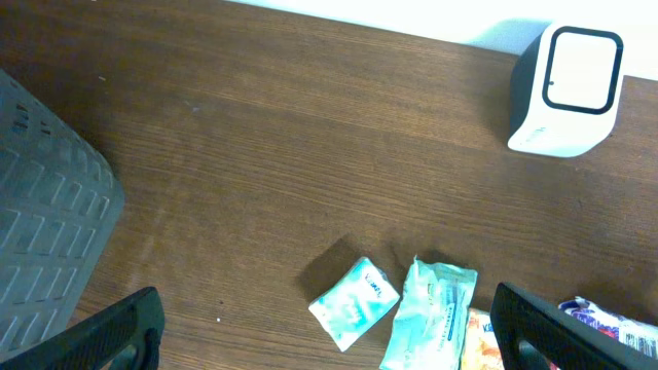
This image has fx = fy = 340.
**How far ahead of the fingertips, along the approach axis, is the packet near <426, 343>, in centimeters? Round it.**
14 centimeters

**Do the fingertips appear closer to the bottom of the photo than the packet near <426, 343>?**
no

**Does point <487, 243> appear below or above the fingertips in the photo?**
above

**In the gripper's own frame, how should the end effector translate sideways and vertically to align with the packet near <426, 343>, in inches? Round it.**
3 inches to the right; 7 inches down

